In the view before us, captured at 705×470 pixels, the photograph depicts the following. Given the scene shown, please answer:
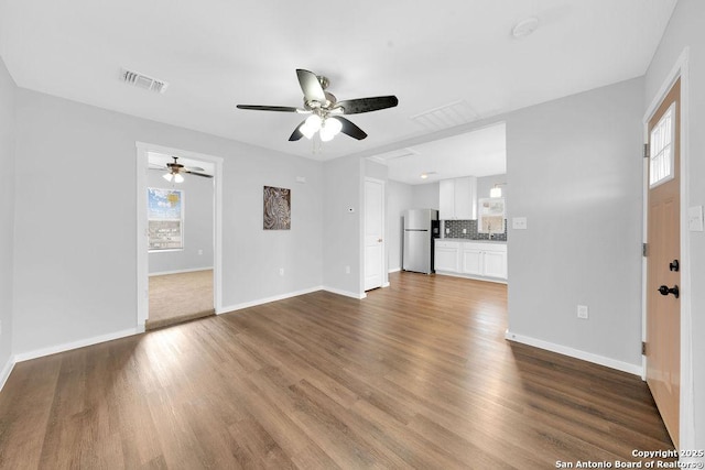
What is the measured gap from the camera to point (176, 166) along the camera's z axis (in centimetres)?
471

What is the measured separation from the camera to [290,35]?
1749mm

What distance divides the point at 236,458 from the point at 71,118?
3521mm

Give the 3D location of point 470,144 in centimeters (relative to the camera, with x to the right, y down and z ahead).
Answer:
(185, -141, 406)

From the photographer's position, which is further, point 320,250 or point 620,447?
point 320,250

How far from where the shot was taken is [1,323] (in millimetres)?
2109

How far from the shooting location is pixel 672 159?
155 cm

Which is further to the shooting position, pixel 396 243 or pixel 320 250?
pixel 396 243

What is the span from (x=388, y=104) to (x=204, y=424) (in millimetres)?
2530

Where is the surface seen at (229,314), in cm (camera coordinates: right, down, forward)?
(-175, 113, 371)

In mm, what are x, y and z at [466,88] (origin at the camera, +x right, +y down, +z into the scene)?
(1058, -1359, 2412)

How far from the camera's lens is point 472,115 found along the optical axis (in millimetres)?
2955

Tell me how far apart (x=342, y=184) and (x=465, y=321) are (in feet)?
9.84

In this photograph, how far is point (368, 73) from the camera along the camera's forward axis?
2.16 meters

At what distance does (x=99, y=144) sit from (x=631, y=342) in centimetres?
549

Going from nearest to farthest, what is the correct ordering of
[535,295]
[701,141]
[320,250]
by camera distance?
[701,141]
[535,295]
[320,250]

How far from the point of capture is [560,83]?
7.52ft

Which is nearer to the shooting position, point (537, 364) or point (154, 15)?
point (154, 15)

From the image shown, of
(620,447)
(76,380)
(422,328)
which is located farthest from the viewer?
(422,328)

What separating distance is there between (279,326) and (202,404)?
1.46 m

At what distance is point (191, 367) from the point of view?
229 centimetres

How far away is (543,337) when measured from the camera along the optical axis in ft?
8.65

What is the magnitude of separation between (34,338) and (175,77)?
278cm
